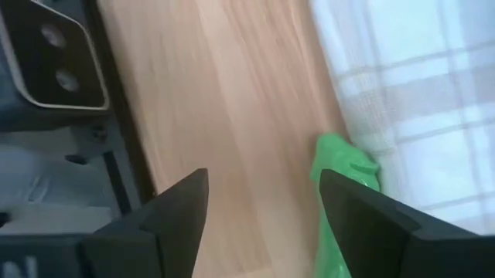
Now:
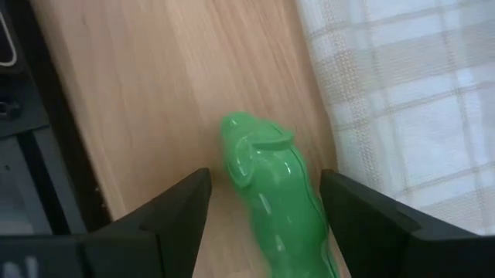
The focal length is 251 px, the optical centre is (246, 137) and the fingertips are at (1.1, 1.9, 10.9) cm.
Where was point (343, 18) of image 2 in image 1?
[365, 62]
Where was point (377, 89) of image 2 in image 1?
[393, 122]
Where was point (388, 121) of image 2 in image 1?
[402, 150]
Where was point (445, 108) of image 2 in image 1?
[453, 140]
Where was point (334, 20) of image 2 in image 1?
[357, 65]
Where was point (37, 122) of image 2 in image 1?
[116, 145]
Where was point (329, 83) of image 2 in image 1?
[355, 117]
